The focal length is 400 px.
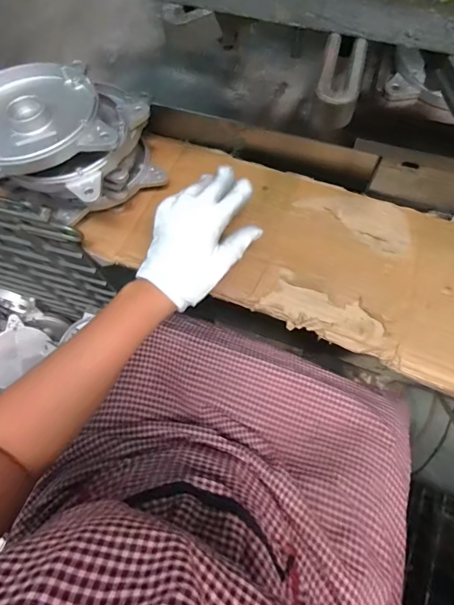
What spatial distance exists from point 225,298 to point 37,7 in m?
0.500

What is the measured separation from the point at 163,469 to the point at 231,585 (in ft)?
0.696

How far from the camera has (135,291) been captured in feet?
1.338

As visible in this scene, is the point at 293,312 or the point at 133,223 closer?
the point at 293,312

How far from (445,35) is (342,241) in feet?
0.871

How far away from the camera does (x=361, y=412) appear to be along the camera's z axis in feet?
2.000

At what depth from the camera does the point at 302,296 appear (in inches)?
18.53

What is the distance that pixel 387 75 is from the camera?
1.414ft

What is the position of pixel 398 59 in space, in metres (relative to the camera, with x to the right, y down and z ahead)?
(0.203, -0.286, 0.437)

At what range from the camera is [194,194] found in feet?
1.429

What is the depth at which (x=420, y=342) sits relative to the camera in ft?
1.462

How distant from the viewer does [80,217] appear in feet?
1.615

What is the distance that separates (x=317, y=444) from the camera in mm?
591

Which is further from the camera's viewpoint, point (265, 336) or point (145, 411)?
point (265, 336)

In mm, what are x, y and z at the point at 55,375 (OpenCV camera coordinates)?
(-158, 64, 385)

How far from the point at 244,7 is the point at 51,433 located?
39.4 cm

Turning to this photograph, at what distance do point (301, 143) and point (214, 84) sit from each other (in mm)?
149

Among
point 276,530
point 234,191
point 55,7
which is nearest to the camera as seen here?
point 234,191

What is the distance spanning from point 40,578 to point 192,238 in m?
0.290

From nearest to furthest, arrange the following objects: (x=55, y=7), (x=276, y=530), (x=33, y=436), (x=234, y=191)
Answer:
(x=33, y=436) < (x=234, y=191) < (x=276, y=530) < (x=55, y=7)

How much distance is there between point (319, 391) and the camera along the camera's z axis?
2.073 ft

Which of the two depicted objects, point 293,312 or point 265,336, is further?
point 265,336

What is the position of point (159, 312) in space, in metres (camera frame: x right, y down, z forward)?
(-0.069, 0.008, 0.415)
